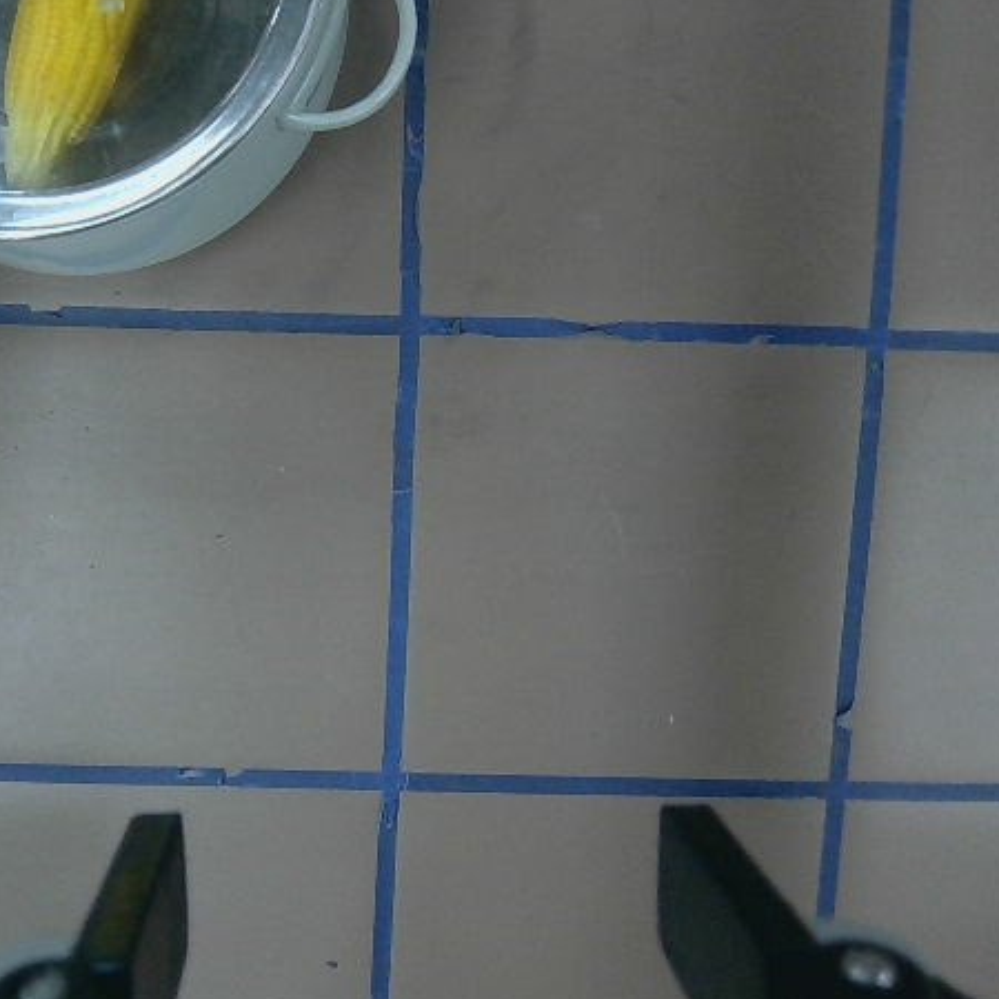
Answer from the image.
gripper-frame offset to the corn: Left: 11.6 centimetres, then up: 21.0 centimetres, then forward: 27.0 centimetres
left-right and up-down from the gripper axis to the pot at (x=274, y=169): Left: 4.2 centimetres, then up: 16.5 centimetres
camera-to-pot distance: 44.1 centimetres
